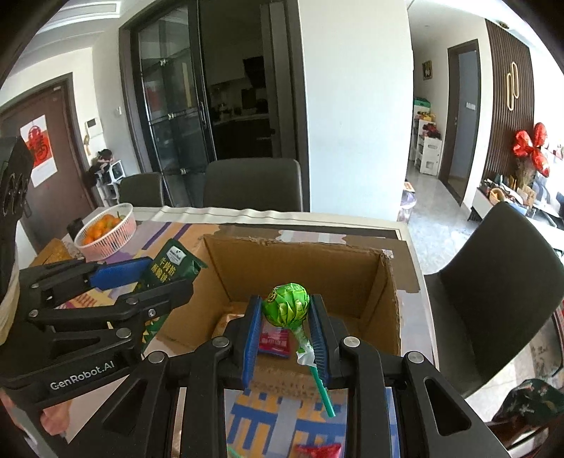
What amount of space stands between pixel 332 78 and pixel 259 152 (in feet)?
8.183

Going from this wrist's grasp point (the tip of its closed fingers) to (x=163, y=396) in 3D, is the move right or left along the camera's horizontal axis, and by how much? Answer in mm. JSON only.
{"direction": "left", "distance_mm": 41}

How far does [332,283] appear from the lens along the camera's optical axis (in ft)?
0.889

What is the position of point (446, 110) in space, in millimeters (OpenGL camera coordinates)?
(2298, 1895, -2018)

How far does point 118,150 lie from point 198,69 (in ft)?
3.801

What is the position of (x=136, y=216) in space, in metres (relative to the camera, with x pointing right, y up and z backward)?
(-0.582, 0.102, -0.701)

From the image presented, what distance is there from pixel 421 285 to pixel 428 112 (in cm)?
384.3

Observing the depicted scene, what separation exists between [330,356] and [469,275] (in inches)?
26.88

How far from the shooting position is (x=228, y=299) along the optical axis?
355 millimetres

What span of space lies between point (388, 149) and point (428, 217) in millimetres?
1191

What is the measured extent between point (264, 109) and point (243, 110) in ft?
1.305

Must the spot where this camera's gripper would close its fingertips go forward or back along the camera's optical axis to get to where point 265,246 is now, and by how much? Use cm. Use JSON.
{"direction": "forward", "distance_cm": 12.9}

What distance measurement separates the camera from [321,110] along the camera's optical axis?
1.027 m

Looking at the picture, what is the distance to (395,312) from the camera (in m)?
0.166

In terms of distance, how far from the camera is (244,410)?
0.223 m

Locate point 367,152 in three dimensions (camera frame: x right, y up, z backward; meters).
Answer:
(0.471, 0.521, -1.111)

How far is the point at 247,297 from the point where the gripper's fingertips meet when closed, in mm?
224

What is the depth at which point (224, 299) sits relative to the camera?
341 millimetres

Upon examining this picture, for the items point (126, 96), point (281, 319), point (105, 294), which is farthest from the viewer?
point (126, 96)

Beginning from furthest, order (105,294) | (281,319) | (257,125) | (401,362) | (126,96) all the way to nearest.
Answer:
(257,125) > (126,96) > (105,294) > (281,319) > (401,362)

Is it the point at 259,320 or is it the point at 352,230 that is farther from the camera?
the point at 352,230

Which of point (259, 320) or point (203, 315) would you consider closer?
point (259, 320)

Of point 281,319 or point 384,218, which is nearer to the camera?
point 281,319

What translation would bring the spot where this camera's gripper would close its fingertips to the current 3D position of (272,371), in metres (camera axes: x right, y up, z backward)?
(-0.011, -0.058, -0.010)

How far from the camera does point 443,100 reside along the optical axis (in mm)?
2004

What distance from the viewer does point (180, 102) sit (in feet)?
4.191

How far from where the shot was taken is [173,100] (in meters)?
1.273
